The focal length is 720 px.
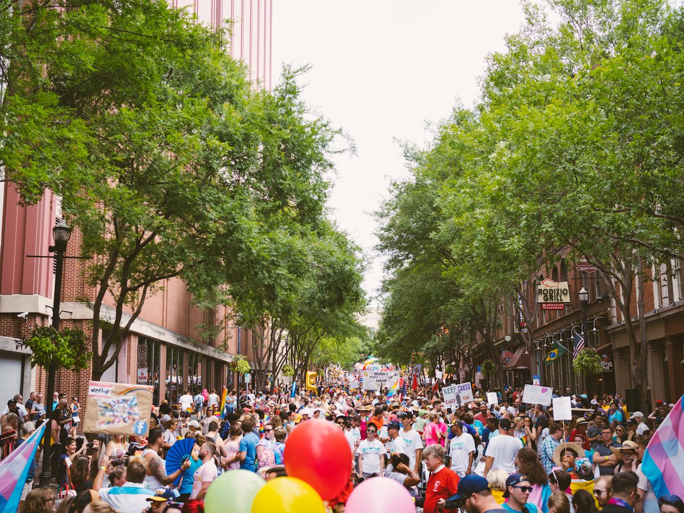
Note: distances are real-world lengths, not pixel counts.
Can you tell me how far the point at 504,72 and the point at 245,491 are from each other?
25.7 meters

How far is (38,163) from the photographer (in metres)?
12.6

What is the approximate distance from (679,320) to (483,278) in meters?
7.44

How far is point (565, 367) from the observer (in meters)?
42.7

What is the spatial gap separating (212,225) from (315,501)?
15.9 m

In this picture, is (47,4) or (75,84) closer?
(47,4)

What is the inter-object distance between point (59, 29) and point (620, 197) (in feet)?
40.6

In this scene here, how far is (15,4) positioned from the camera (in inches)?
548

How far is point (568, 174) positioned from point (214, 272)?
10.5 m

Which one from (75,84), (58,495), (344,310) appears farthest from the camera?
(344,310)

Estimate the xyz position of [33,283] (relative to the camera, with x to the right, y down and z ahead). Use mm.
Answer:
(-11619, 1003, 26971)

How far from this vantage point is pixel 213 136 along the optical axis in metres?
20.1

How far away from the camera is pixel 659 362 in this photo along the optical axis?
30.9 meters

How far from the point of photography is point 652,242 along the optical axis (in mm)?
19650

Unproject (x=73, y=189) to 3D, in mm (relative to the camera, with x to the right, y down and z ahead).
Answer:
(-5133, -1280, 13689)

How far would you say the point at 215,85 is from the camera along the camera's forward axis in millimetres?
24107

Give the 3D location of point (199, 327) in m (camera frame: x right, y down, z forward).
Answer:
(-9.41, 4.71, 47.26)

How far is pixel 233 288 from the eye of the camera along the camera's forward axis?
2312 cm

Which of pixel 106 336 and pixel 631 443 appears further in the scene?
pixel 106 336

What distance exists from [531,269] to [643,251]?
181 inches

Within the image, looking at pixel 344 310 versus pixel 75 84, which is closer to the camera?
pixel 75 84

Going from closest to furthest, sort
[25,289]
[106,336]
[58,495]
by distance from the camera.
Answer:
[58,495], [25,289], [106,336]

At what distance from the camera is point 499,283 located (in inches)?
1155
